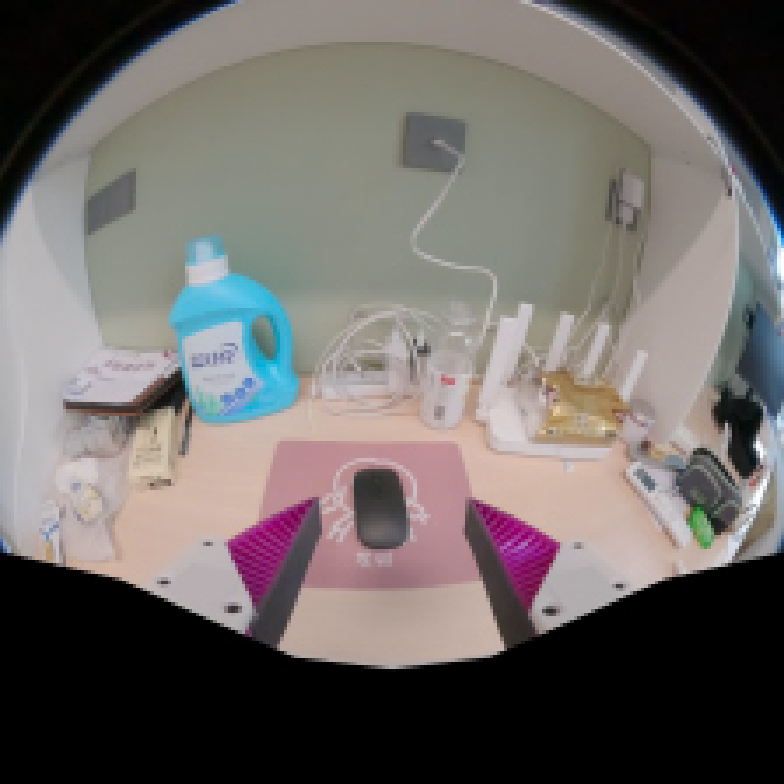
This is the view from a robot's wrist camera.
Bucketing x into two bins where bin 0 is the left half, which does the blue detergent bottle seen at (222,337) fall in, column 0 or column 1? column 0
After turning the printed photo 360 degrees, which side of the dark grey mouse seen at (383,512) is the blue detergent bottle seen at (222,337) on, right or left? left
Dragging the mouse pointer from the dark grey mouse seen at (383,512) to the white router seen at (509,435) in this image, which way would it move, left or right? right
